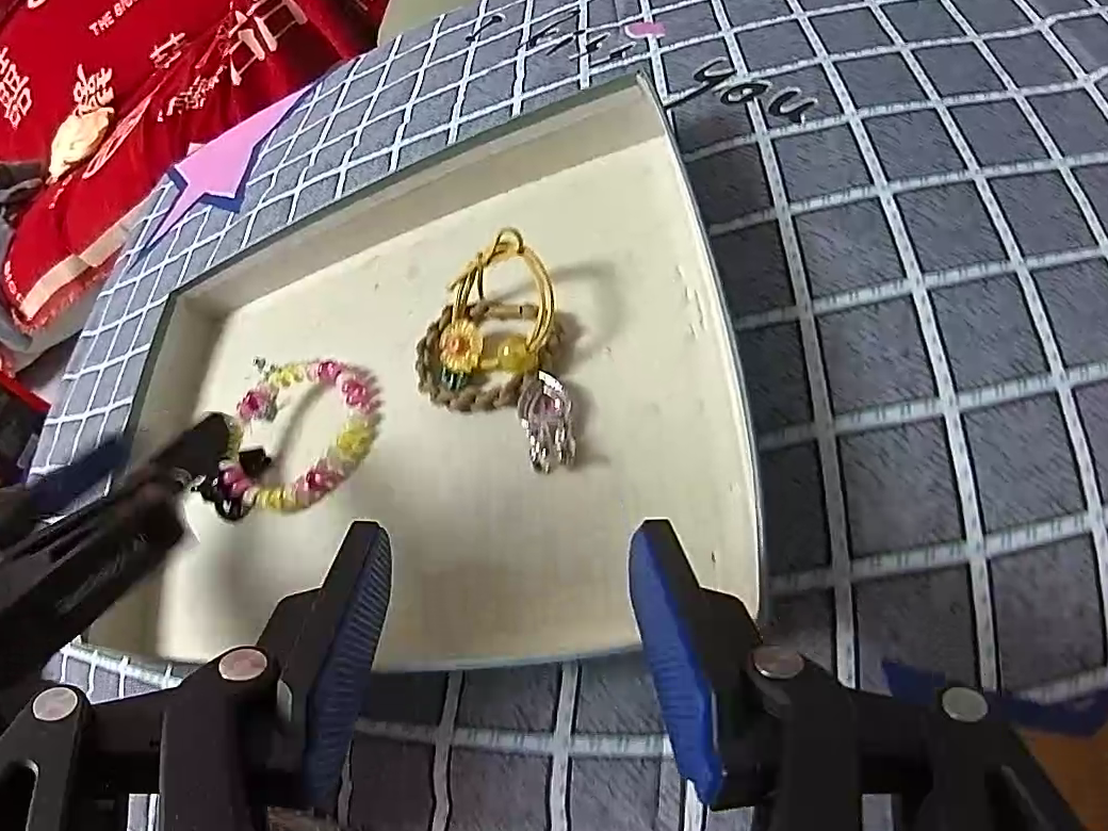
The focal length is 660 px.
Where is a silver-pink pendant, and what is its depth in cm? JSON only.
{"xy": [552, 421], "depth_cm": 21.2}
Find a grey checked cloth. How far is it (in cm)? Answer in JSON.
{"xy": [1005, 341], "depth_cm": 15.5}
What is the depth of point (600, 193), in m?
0.262
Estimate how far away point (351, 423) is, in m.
0.258
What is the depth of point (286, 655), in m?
0.081
